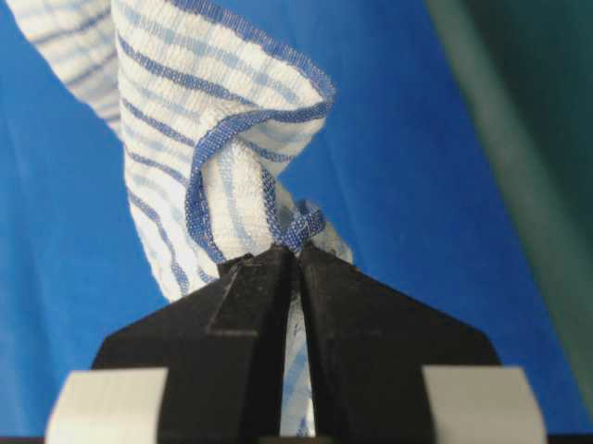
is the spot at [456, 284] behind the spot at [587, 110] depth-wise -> Yes
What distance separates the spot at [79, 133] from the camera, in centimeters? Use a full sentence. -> Measured from the camera, the spot at [79, 133] is 54.6 cm away.
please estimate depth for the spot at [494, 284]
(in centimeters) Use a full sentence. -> From where the picture was taken, the spot at [494, 284] is about 53.9 cm away.
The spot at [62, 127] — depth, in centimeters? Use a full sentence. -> The camera's distance to the spot at [62, 127] comes out to 54.6 cm.
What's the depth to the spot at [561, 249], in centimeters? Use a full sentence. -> From the lens, the spot at [561, 249] is about 48.8 cm away.
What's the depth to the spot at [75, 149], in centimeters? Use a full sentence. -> The picture puts the spot at [75, 149] at a depth of 54.1 cm.
